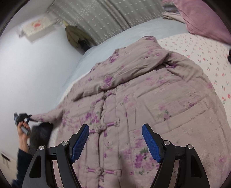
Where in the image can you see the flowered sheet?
(209, 60)

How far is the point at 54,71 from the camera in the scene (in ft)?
4.62

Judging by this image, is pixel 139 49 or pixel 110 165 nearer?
pixel 110 165

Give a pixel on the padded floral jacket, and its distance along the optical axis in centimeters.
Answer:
[144, 94], 19.8 centimeters

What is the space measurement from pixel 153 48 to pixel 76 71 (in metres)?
0.97

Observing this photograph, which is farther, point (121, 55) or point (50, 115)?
point (50, 115)

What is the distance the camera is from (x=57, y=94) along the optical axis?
1.43 metres

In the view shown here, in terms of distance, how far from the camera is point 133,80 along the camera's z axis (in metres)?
0.25

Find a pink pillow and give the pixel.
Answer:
(202, 17)

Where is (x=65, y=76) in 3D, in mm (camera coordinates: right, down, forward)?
(-1065, -536, 1628)

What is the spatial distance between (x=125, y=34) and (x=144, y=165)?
3.612 ft

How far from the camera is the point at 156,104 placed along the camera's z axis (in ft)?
0.55

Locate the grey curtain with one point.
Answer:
[108,19]

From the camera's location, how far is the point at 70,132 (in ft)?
0.95

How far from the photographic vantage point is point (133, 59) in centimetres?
26.1

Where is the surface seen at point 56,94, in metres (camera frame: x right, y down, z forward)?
(-1.116, -0.130, 1.415)

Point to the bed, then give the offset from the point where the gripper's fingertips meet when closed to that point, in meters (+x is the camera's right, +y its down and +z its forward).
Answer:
(151,29), offset (0.297, -0.638, 0.382)

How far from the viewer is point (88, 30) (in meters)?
1.69

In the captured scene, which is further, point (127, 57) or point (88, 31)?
point (88, 31)

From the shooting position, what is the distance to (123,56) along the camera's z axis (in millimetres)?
311

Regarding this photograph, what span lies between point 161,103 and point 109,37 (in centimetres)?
235.2

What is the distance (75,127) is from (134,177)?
0.25 meters
